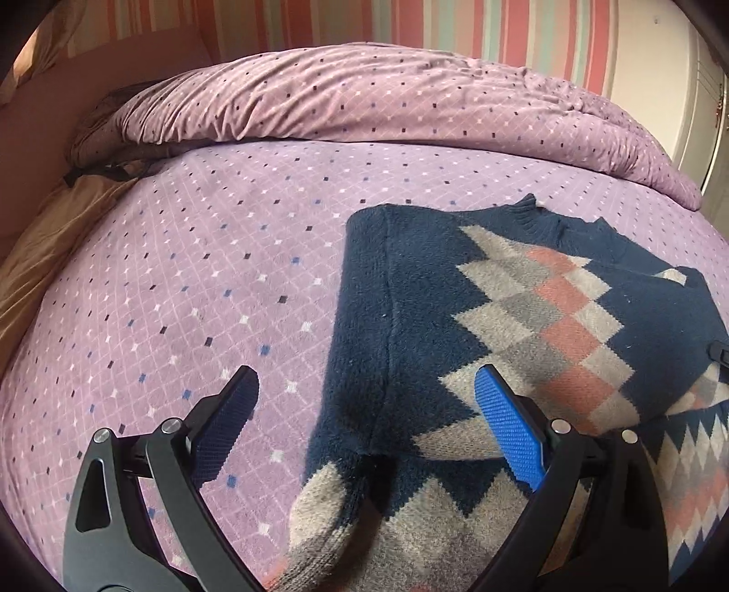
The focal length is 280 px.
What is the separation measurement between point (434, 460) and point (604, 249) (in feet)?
0.968

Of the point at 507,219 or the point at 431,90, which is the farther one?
the point at 431,90

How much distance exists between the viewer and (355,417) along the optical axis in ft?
0.431

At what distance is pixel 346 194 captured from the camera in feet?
1.076

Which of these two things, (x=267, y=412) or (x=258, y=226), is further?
(x=258, y=226)

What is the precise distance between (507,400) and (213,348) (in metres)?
0.201

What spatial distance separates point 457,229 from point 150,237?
382 millimetres

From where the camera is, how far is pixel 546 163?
0.412 m

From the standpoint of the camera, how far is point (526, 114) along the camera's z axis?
14.97 inches

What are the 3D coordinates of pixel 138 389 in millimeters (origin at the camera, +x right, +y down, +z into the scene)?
(-182, 78, 163)

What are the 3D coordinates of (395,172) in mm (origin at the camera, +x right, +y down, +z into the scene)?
(42, -162, 357)

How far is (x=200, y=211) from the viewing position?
1.074 feet

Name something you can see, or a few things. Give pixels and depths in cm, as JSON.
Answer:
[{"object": "rolled duvet", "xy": [387, 100], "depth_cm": 39.4}, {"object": "bed", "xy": [192, 283], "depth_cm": 24.1}, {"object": "navy argyle sweater", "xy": [456, 328], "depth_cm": 16.2}]

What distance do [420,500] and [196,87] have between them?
2.390 ft

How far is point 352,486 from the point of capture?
0.113 meters

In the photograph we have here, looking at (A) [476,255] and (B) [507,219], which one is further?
(B) [507,219]

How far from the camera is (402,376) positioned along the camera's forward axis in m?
0.143

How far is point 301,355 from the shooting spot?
0.191m
